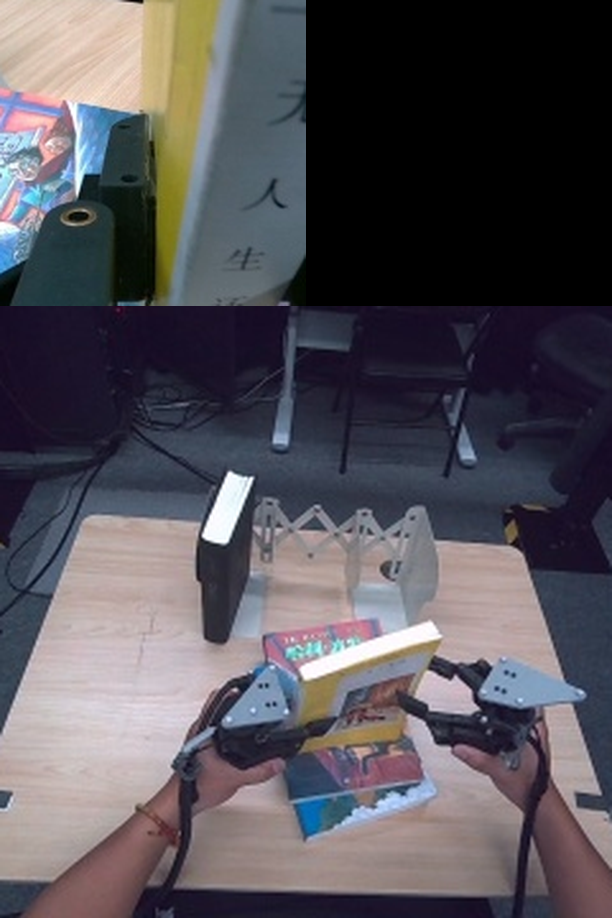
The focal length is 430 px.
Is it more than 0.02 m from the camera to the yellow book near (202, 124)? Write 1 for yes and 0 for no.
Answer: 1
Ranking the surface at (47, 277) and the surface at (10, 10) by distance from the camera, which comes out farther?
Answer: the surface at (10, 10)
Depth of the surface at (6, 300) from the viewer?
Answer: approximately 0.070 m
Calculate the distance from the surface at (6, 300) to the yellow book near (202, 124).
Answer: approximately 0.046 m
From the surface at (42, 140), how far is the surface at (73, 12)?
Answer: approximately 0.315 m
